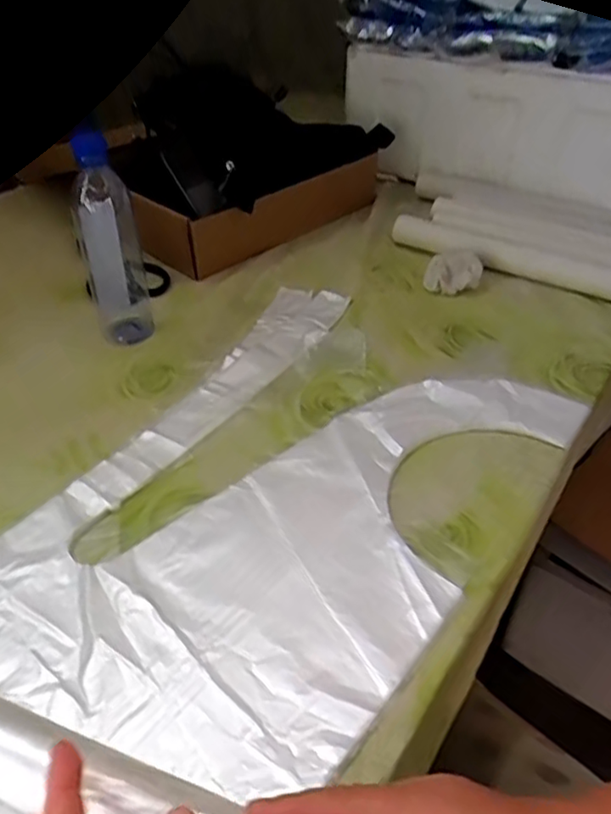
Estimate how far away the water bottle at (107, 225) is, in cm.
65.2
